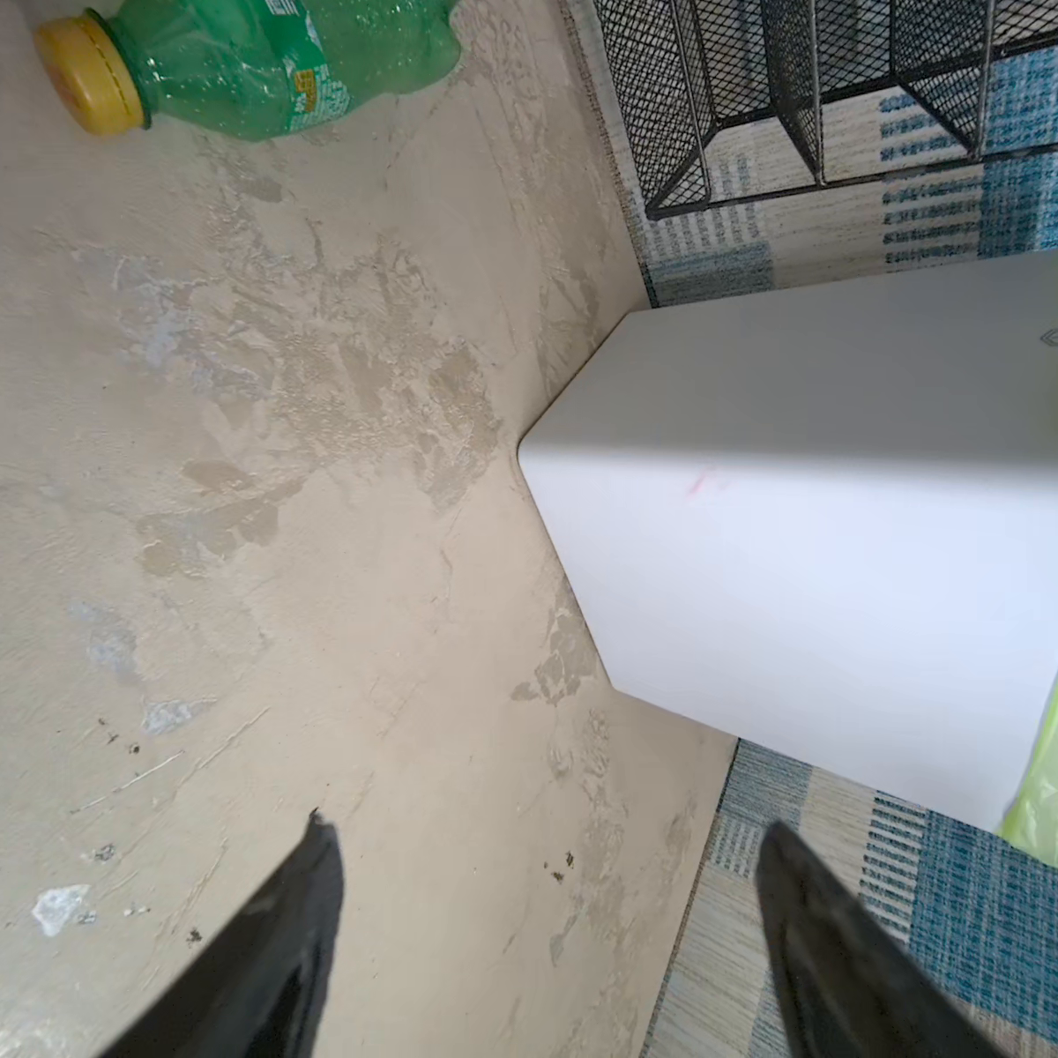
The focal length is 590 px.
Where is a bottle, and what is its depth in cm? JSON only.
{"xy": [249, 68], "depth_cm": 20.9}
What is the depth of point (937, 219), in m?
0.43
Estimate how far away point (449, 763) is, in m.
0.38
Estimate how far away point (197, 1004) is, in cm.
6.2
